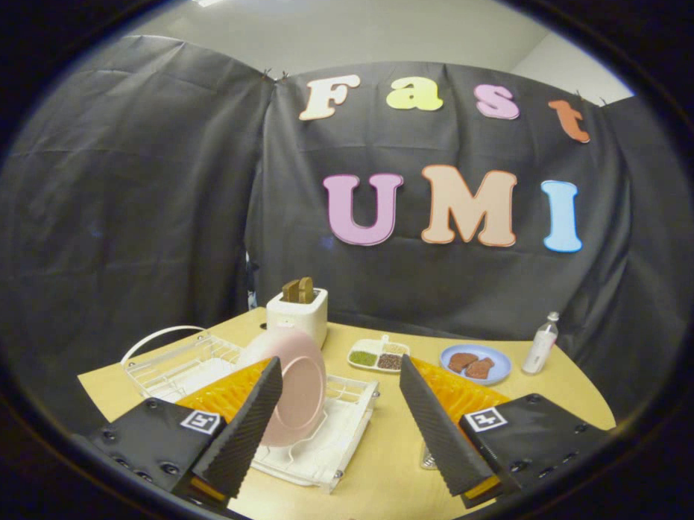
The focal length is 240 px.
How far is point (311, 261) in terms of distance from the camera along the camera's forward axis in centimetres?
100.0

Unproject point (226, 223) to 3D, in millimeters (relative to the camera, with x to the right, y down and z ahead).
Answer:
(-496, -175, 916)

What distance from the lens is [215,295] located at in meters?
0.864

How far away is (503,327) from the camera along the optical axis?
27.63 inches

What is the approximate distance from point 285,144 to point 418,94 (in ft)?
2.129

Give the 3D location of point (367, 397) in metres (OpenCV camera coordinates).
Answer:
(0.032, 0.244, 0.320)

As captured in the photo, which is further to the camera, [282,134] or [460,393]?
[282,134]

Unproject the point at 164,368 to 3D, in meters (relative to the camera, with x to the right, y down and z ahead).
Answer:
(-0.412, 0.275, 0.378)

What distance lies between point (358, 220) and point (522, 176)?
25.63 inches

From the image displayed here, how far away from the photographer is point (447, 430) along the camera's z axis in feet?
0.199

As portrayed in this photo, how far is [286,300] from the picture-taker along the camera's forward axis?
59.8 cm

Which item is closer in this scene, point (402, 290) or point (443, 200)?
point (443, 200)

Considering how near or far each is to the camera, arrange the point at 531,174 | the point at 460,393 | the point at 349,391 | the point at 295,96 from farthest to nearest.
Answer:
1. the point at 295,96
2. the point at 531,174
3. the point at 349,391
4. the point at 460,393

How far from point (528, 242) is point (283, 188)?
0.996 m

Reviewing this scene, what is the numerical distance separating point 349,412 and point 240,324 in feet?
1.796

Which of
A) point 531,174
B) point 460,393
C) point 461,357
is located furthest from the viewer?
point 531,174

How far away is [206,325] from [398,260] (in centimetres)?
79.1

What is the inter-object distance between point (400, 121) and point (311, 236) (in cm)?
65.6

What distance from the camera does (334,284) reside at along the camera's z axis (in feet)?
3.191

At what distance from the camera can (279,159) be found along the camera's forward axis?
100.8cm

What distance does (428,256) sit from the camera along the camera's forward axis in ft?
2.677

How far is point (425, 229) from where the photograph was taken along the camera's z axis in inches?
31.82

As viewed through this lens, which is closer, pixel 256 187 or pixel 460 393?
pixel 460 393
